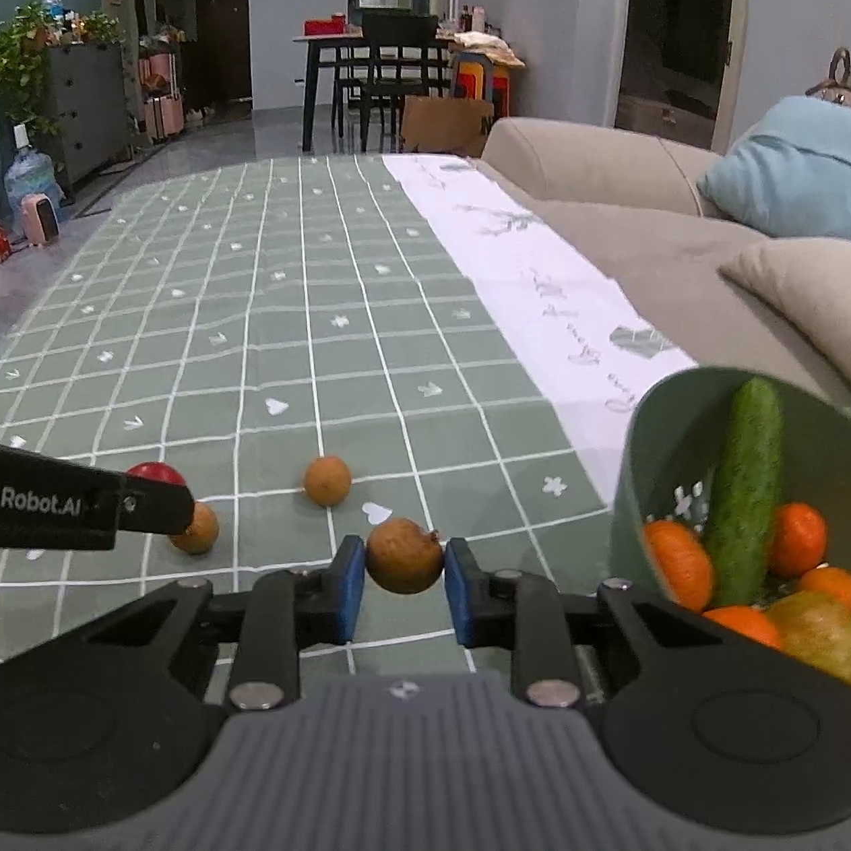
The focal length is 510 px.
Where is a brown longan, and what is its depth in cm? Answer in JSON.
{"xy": [404, 557], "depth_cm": 12.9}
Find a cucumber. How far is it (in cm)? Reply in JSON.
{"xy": [744, 488], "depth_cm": 19.1}
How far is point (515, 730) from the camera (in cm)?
4.9
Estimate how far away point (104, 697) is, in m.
0.050
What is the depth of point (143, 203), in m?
0.651
